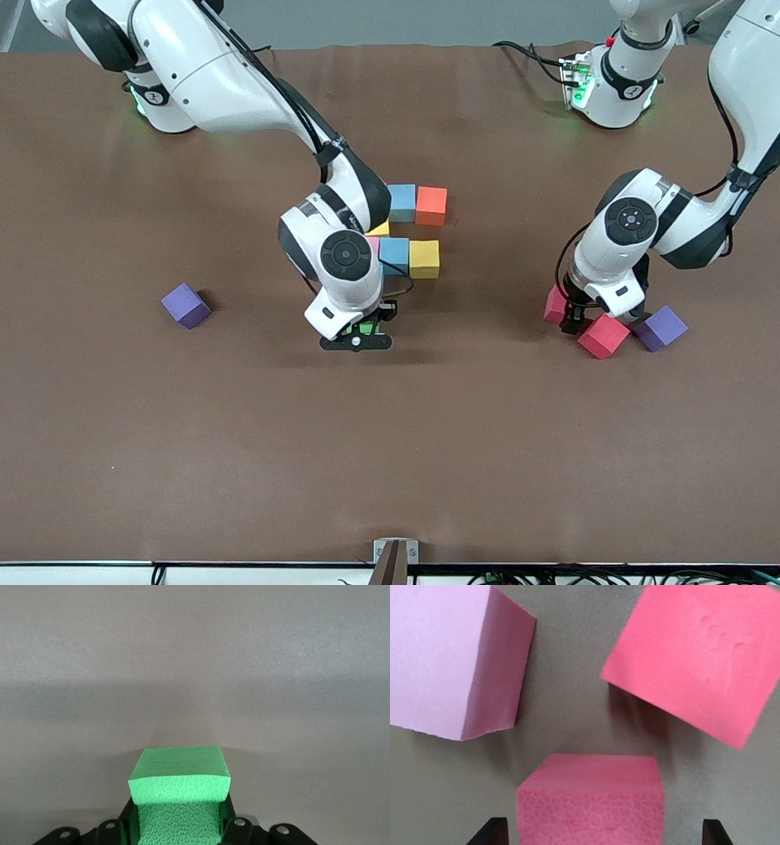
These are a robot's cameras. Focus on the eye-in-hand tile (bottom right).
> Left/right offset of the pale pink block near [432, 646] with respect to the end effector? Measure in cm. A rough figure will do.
6 cm to the left
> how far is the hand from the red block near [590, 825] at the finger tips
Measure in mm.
37 mm
